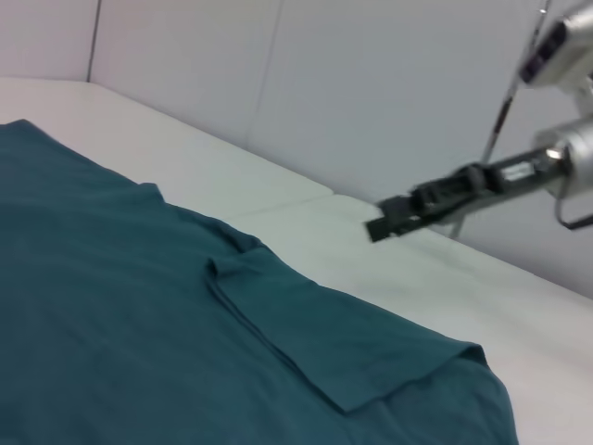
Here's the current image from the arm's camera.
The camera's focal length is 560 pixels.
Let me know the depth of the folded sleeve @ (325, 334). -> It's roughly 0.448 m from the lens.
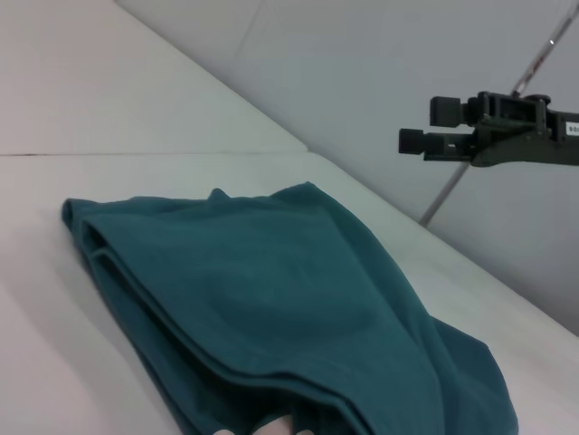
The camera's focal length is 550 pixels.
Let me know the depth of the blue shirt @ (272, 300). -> It's roughly 0.280 m from the lens.
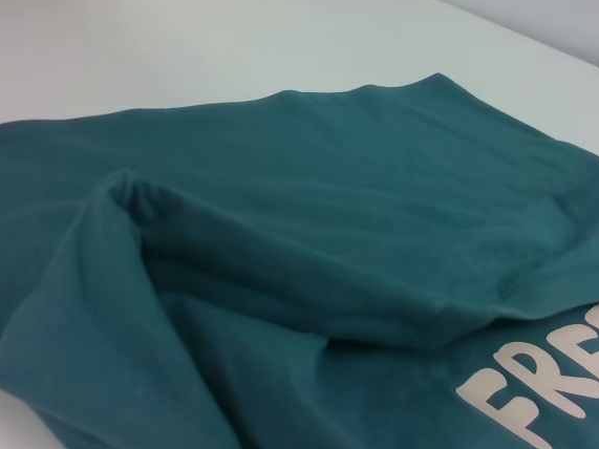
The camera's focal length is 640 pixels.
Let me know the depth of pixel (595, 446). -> It's roughly 0.284 m from the lens.
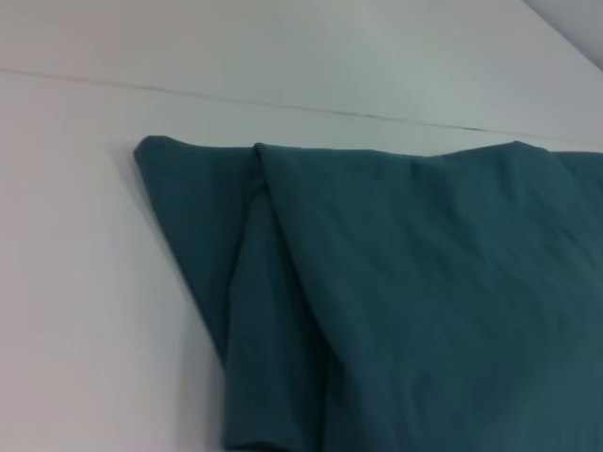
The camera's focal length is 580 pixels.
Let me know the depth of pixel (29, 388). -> It's roughly 0.194 m from the lens.
